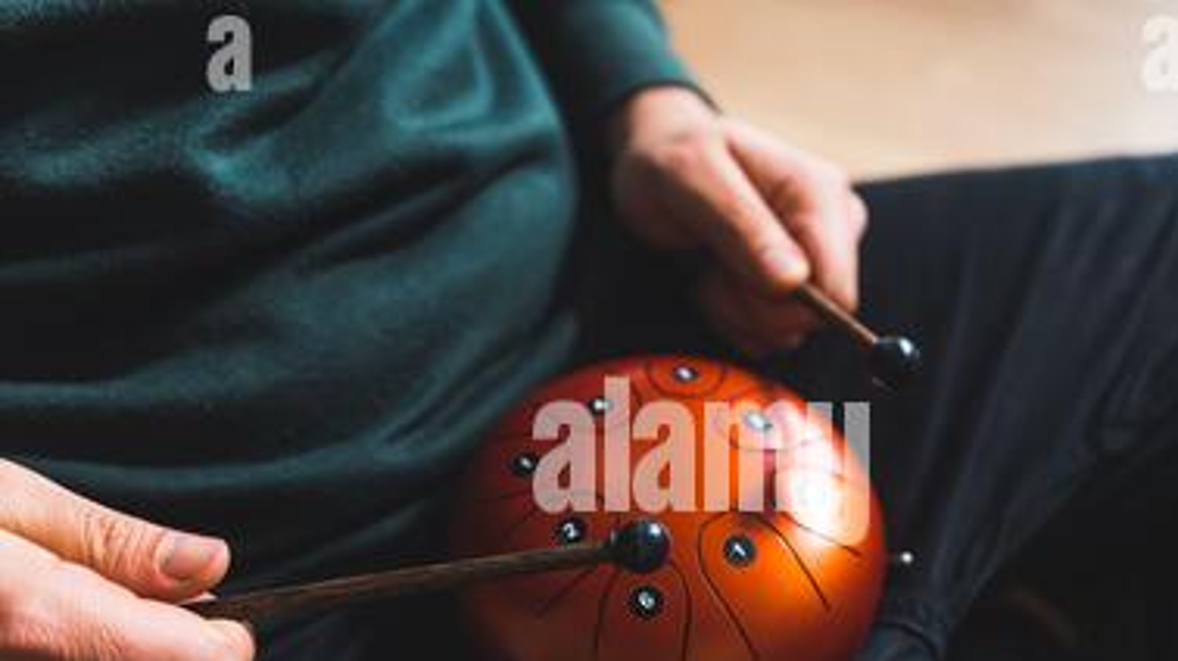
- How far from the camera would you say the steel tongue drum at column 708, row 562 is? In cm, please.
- approximately 73.7 cm
